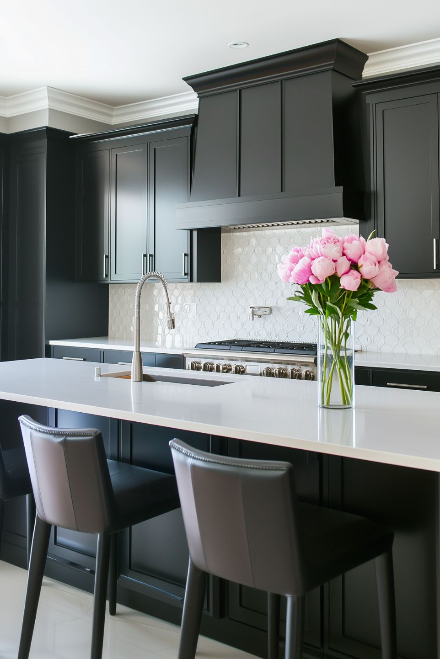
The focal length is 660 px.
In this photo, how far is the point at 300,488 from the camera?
2191mm

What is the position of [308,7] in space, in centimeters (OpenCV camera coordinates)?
(45, -165, 342)

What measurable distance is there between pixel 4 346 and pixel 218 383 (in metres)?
2.84

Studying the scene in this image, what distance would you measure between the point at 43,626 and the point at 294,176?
2.78 meters

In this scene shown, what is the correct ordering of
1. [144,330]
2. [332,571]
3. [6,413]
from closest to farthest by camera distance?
[332,571] → [6,413] → [144,330]

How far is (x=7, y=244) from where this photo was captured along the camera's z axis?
5189 millimetres

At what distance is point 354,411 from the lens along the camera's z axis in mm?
2053

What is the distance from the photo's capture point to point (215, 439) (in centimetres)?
234

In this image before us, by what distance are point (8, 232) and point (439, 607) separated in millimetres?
4471

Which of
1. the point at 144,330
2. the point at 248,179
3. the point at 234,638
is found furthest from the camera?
the point at 144,330

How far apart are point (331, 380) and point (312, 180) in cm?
211

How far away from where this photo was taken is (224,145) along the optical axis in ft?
14.2

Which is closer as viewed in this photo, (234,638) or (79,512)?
(79,512)

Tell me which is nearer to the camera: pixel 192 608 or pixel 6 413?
pixel 192 608

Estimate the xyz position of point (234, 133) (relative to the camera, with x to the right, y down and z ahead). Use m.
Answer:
(0.09, -1.26, 4.29)

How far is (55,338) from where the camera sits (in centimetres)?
504

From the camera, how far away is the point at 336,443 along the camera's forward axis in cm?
161

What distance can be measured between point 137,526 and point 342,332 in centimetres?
119

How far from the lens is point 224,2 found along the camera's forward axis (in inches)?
133

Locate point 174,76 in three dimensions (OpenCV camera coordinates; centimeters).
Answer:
(-31, -171, 451)

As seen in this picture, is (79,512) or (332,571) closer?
(332,571)

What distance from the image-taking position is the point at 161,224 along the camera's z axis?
15.7 feet

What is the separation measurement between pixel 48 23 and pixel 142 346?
2106 mm
